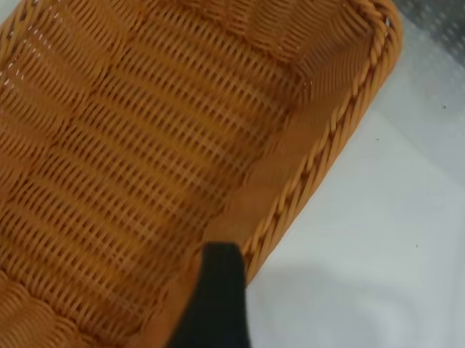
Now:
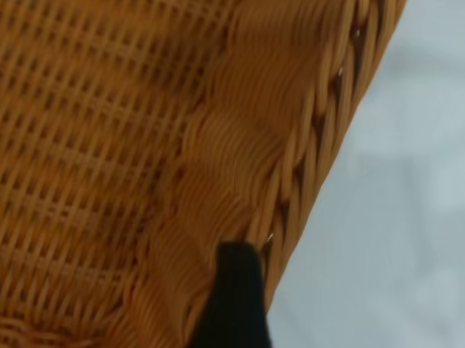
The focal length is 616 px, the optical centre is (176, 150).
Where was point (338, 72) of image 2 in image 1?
[305, 172]
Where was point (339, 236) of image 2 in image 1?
[307, 329]
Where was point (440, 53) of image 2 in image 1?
[399, 217]
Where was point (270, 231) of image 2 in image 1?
[250, 248]
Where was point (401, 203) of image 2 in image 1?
[356, 316]
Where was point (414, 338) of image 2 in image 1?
out of view
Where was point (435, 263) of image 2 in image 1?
out of view
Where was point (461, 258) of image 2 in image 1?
out of view
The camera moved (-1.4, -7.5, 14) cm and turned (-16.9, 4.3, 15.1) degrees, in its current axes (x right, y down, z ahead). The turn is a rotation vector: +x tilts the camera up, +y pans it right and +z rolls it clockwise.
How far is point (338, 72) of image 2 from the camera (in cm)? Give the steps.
Same point in image 1: (305, 172)
Lens distortion: small
Corrected for the turn = (305, 172) rotated by (16.9, -4.3, -15.1) degrees = (239, -40)
Parallax in y = -40 - 72 = -112 px
Pixels from centre = -40 - 150 = -190 px
Depth = (focal length * move down - pixels from centre * move ahead) / parallax = (616 * (-7.5) - (-190) * 14) / (-112) = (-4620 - (-2660)) / (-112) = -1960 / (-112) = 17.5 cm
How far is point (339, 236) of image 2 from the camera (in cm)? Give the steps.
Same point in image 1: (307, 329)
Lens distortion: small
Corrected for the turn = (307, 329) rotated by (16.9, -4.3, -15.1) degrees = (273, 111)
Parallax in y = 111 - 236 = -125 px
Pixels from centre = 111 - 150 = -39 px
Depth = (focal length * move down - pixels from centre * move ahead) / parallax = (616 * (-7.5) - (-39) * 14) / (-125) = (-4620 - (-546)) / (-125) = -4074 / (-125) = 32.6 cm
